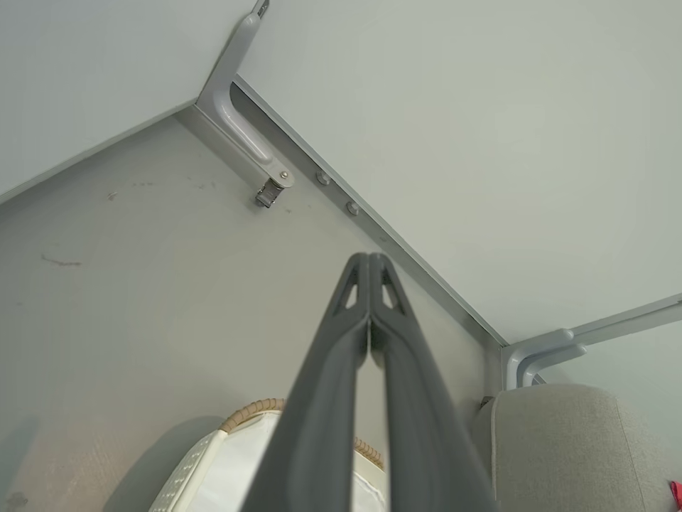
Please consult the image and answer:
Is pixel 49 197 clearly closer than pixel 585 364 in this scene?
Yes

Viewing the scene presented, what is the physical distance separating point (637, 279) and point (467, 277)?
13.33 inches

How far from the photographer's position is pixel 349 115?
634 millimetres

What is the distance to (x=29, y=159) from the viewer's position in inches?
13.24

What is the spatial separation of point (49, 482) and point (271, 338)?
29.6 centimetres

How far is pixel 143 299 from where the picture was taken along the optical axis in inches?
18.39

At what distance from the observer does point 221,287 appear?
542 millimetres

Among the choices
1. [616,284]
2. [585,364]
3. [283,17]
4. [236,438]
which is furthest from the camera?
[585,364]

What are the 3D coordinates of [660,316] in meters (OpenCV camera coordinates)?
(0.700, 0.135, 0.705)

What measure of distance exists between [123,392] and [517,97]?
0.68m

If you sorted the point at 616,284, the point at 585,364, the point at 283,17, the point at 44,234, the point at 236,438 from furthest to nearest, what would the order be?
the point at 585,364 > the point at 616,284 > the point at 283,17 > the point at 44,234 > the point at 236,438

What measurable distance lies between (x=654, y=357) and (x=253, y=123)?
1.08 m

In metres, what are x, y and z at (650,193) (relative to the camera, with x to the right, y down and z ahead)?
(0.535, -0.108, 0.552)

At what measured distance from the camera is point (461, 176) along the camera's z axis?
0.64 meters

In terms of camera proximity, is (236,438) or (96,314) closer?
(236,438)

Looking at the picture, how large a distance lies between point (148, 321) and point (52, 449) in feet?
0.52

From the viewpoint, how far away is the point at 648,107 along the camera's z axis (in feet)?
1.55

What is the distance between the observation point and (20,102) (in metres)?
0.27

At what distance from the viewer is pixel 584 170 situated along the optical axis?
56.3 centimetres

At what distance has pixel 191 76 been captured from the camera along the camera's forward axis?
48.2 centimetres

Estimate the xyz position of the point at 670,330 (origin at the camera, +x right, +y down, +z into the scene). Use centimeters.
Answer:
(73.7, 16.8, 71.6)

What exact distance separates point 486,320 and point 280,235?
56.3 centimetres
